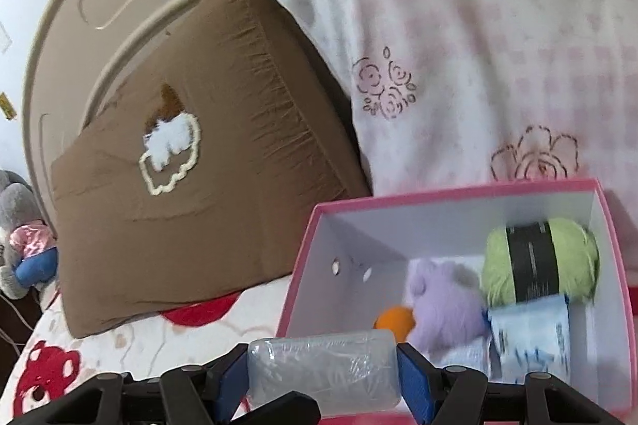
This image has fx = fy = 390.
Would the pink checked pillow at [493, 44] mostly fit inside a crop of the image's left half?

no

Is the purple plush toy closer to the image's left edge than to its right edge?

no

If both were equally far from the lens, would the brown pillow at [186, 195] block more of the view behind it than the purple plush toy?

yes

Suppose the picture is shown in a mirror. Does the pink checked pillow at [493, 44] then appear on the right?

no

